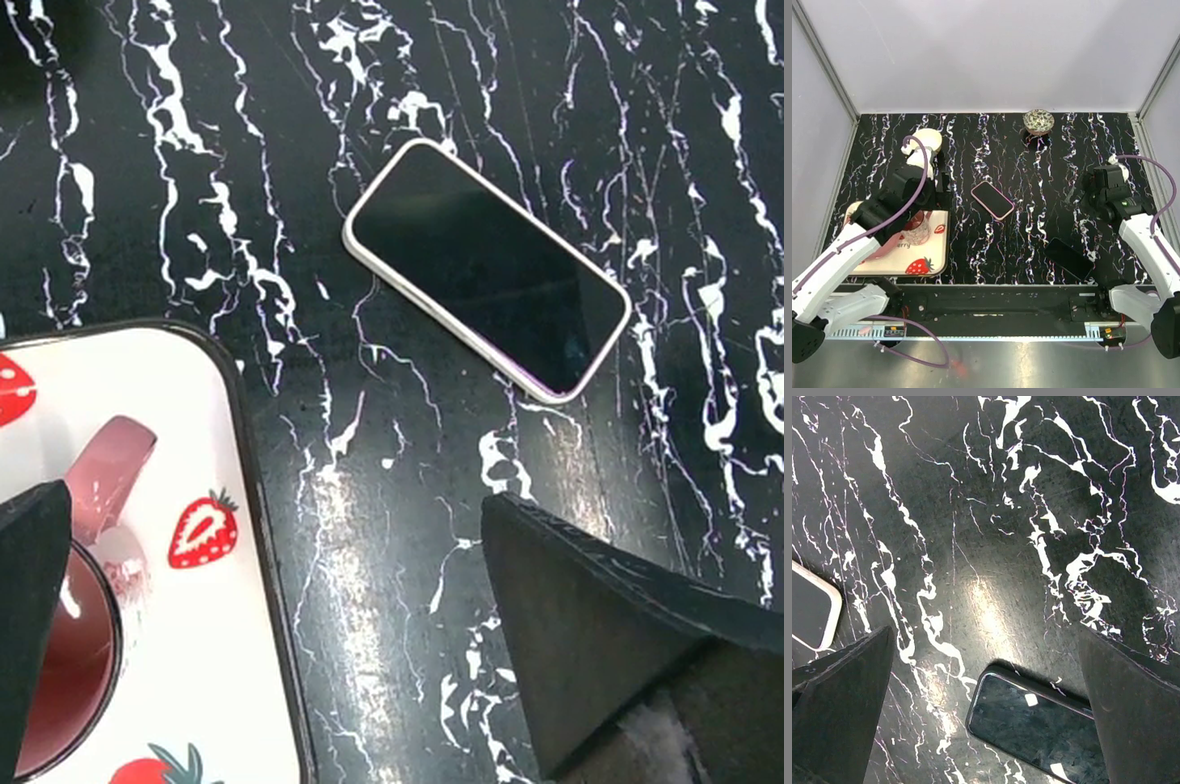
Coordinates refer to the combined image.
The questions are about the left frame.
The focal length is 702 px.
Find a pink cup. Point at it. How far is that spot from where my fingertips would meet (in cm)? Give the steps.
Where the fingertips would meet: at (280, 508), depth ≈ 14.9 cm
Pink cup: at (100, 474), depth ≈ 23.4 cm
Ahead = object depth - fingertip depth = 23.4 - 14.9 = 8.5 cm
Right of the fingertips ≈ -6.2 cm
Down from the fingertips ≈ 0.0 cm
Straight-line distance = √(ahead² + right² + down²) = √(8.5² + (-6.2)² + 0.0²) = 10.5 cm
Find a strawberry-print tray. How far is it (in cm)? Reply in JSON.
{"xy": [234, 608], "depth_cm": 33.9}
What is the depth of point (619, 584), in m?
0.095
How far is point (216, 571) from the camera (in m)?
0.340
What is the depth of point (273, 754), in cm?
33.4
